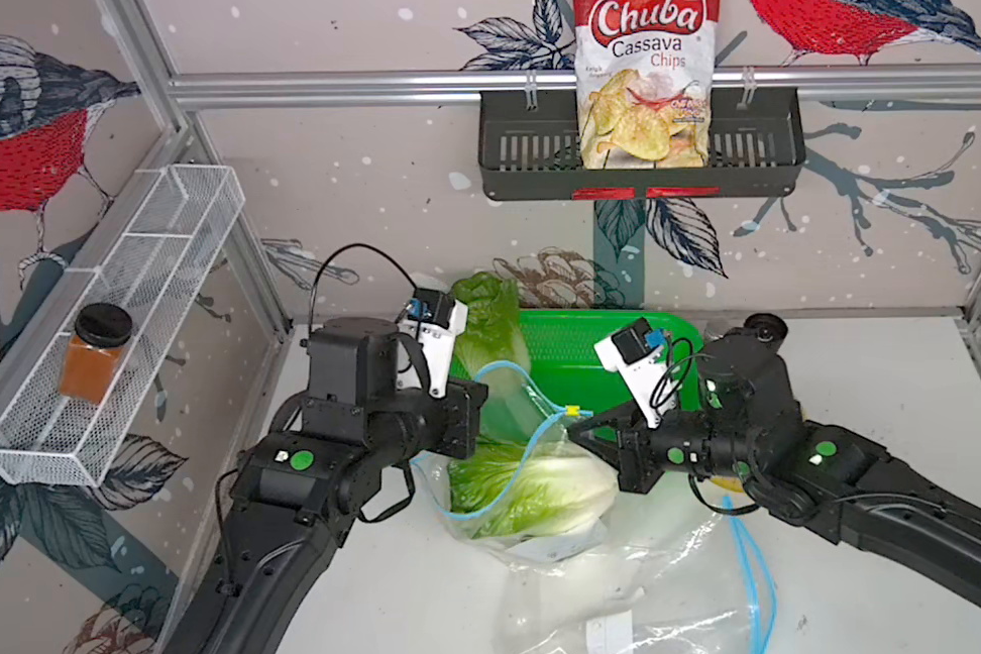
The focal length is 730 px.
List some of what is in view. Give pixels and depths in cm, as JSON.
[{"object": "red cassava chips bag", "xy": [643, 28], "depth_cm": 86.6}, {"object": "orange spice jar black lid", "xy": [91, 362], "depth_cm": 68.4}]
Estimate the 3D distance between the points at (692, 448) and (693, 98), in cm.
46.7
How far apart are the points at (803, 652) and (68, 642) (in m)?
0.824
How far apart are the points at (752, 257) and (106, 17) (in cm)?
93.9
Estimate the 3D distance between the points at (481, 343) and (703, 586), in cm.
44.0
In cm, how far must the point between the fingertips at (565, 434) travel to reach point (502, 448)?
7.9
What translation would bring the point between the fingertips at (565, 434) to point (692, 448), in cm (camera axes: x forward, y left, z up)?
-8.9, -11.4, -0.5
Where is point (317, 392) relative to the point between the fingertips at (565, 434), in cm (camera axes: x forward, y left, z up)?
-18.1, 17.8, 4.6
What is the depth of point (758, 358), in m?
0.578
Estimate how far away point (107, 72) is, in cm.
86.3
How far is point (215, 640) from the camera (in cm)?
43.4
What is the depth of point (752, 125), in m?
0.954
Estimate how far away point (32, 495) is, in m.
0.749
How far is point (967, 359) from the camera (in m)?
1.192
